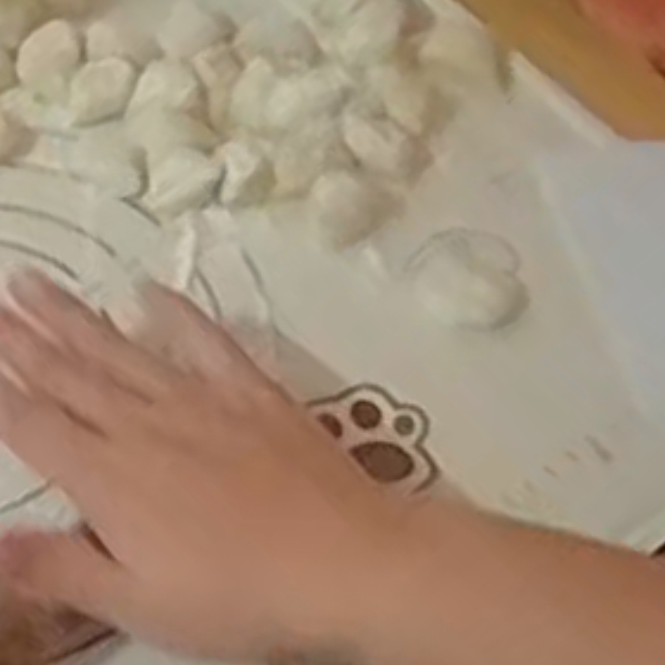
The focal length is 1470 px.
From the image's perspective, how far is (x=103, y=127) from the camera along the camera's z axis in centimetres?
58.2

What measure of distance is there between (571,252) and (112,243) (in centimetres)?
17.2

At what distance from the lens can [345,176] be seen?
1.852ft

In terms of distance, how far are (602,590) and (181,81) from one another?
28.0cm

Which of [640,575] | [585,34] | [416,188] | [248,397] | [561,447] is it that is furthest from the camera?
[585,34]

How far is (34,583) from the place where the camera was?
0.424 m

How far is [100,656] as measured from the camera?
0.454 m

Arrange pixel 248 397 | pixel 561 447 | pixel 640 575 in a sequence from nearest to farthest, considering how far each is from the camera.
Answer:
1. pixel 640 575
2. pixel 248 397
3. pixel 561 447

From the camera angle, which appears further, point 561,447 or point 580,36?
point 580,36

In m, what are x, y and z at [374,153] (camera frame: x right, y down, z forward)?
(0.016, -0.069, 0.575)

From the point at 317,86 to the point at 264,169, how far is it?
43 mm

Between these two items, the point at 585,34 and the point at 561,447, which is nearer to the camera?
the point at 561,447

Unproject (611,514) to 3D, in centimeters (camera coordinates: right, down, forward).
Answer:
(9.2, 6.0, 49.7)

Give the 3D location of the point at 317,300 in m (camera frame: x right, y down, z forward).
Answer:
(-0.006, -0.012, 0.540)

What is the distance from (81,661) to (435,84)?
27.5cm

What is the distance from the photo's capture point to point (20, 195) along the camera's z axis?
56.8 cm

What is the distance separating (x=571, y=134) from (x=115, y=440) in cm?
24.4

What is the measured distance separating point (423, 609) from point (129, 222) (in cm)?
22.3

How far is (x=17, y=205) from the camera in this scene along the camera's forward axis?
56.6 centimetres

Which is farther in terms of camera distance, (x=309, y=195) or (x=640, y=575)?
(x=309, y=195)

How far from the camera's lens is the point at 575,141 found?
1.941ft

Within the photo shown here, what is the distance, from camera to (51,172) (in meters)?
0.574

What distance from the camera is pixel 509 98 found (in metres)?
0.597
